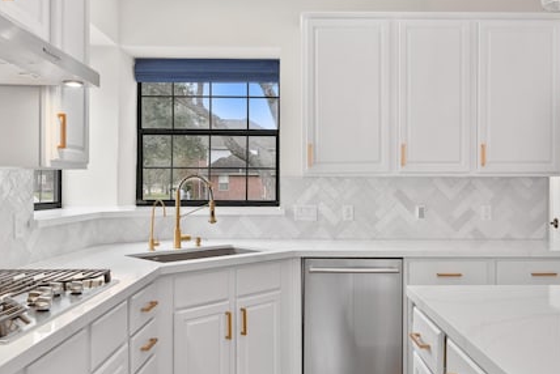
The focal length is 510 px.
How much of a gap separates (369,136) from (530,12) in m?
1.45

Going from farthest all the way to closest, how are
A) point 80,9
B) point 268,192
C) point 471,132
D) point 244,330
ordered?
point 268,192
point 471,132
point 244,330
point 80,9

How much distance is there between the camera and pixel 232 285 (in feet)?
8.97

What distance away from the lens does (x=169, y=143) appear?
387cm

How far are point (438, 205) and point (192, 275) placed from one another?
1928 millimetres

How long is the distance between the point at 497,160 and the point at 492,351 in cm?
239

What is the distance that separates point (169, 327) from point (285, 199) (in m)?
1.43

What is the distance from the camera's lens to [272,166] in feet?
12.7

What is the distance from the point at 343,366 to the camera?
9.94 ft

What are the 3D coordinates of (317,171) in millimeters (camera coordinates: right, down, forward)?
(241, -96, 3266)

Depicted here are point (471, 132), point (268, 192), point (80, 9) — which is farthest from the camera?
point (268, 192)

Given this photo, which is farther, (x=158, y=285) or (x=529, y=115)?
(x=529, y=115)

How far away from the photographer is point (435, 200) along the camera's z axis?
362 centimetres

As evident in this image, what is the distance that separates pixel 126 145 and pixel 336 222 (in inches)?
62.9

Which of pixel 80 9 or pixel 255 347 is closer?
pixel 80 9

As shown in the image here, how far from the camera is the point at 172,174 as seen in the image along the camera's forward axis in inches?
152

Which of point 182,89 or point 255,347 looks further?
point 182,89

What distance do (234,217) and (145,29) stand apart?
4.77 feet

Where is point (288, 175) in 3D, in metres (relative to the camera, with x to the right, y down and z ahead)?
(0.06, -0.08, 3.63)

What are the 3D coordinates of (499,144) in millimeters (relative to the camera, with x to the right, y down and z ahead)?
(1418, -275, 3247)

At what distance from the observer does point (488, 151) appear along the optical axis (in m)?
3.25

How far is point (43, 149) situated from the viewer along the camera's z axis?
212 centimetres

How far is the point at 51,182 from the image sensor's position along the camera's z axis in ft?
11.0
